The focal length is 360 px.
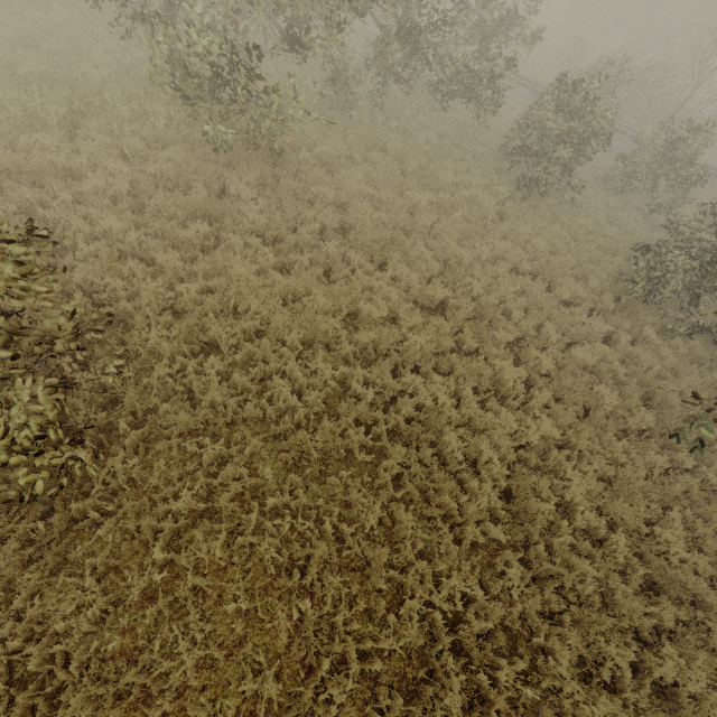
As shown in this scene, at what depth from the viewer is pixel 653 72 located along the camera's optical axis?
2239 centimetres

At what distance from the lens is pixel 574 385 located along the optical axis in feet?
25.7

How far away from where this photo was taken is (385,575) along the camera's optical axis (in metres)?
5.35

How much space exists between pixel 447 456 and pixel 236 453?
3680 mm

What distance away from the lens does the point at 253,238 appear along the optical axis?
321 inches

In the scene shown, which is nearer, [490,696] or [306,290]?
[490,696]

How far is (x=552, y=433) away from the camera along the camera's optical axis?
7164 mm

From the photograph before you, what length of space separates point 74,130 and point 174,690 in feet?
39.8

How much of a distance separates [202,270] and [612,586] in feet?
29.3

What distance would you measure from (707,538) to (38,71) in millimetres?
18376

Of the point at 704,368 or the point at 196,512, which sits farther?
the point at 704,368

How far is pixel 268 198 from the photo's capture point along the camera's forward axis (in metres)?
9.36

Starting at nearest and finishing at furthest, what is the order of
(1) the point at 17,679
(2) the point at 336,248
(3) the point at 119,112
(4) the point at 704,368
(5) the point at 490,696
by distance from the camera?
(1) the point at 17,679
(5) the point at 490,696
(2) the point at 336,248
(3) the point at 119,112
(4) the point at 704,368

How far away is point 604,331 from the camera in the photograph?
984cm

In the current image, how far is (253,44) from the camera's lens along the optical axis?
688 cm

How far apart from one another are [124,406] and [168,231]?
12.8 ft

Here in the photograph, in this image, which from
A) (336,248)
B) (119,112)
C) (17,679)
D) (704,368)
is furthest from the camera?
(704,368)

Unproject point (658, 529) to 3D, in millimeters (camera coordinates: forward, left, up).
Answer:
(6441, -5385, -3070)

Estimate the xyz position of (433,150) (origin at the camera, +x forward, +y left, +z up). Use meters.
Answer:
(13.42, -2.79, 7.78)

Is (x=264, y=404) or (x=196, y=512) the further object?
(x=264, y=404)

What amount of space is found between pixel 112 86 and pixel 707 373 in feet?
59.7

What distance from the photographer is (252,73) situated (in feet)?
25.1

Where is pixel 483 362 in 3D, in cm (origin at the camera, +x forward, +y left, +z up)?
(780, -272, -9)
